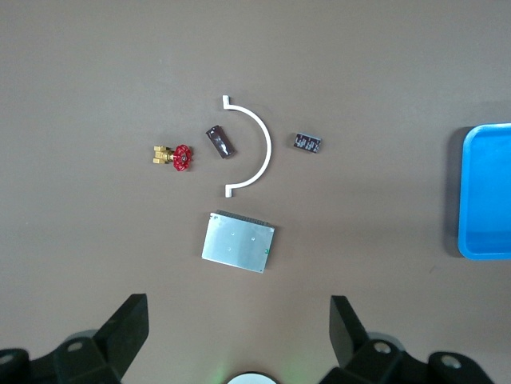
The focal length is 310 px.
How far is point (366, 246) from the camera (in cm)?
64.7
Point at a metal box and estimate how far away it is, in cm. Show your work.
Pixel: (238, 240)
Edges: (207, 233), (269, 249)
Apparent size = √((269 − 207)² + (249 − 233)²) = 64 px
Actual size ≈ 12.8 cm
Depth = focal length × actual size / apparent size = 310 × 12.8 / 64 = 62.0 cm
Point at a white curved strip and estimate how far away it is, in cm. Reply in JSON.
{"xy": [229, 187], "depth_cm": 61.8}
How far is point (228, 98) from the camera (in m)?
0.61
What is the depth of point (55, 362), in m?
0.10
